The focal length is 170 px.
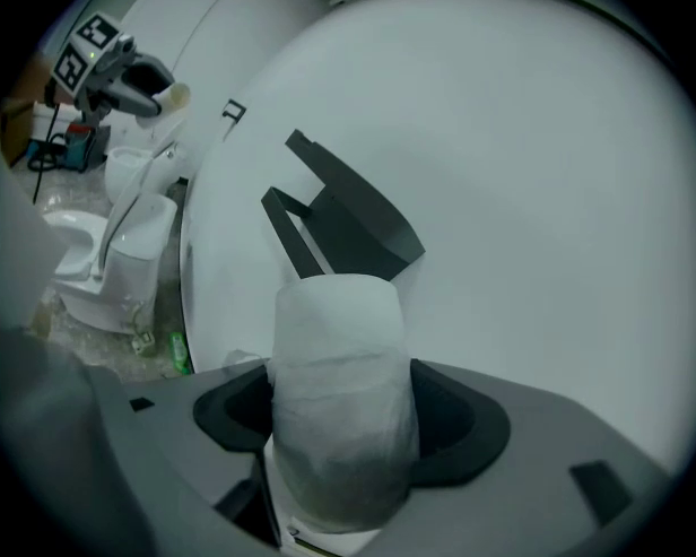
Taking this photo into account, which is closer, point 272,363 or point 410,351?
point 272,363

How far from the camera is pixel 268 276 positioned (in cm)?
29.7

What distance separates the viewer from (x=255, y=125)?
1.470ft

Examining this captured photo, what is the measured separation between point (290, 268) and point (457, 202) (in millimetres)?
243

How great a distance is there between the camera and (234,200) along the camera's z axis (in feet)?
1.389

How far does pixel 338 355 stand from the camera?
2.49 inches

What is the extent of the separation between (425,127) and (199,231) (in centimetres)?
90.3

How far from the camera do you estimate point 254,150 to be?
1.330 ft

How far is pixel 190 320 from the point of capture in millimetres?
608

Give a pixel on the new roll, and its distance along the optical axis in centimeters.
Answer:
(342, 339), 6.6 centimeters

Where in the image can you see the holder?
(356, 220)

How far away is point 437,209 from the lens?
160mm

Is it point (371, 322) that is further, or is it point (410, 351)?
point (410, 351)

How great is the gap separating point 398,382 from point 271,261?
0.290 m

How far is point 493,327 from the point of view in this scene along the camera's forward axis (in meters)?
0.128

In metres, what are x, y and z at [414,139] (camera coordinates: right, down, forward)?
(0.085, -0.177, 0.173)

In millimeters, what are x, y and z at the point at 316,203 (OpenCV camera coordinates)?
(-47, -114, 244)

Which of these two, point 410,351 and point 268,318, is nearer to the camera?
point 410,351
